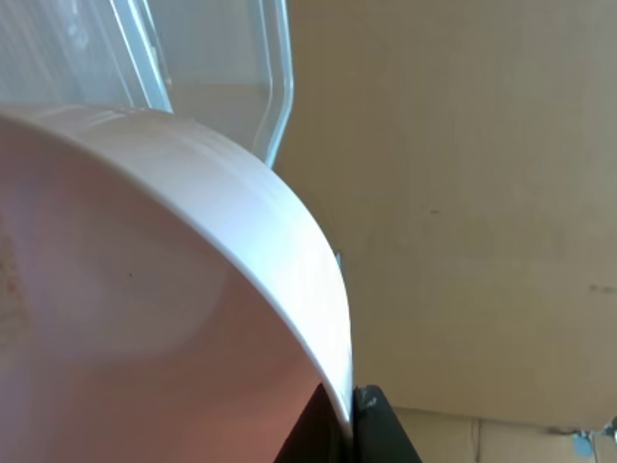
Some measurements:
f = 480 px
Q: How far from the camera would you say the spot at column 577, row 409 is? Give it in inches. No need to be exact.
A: 44 in
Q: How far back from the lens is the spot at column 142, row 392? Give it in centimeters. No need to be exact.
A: 13 cm
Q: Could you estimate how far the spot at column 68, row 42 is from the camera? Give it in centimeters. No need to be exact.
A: 28 cm
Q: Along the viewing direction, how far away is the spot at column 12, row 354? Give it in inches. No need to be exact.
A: 5 in
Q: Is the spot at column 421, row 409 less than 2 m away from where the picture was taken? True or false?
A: true
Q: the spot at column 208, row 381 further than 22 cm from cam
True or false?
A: false
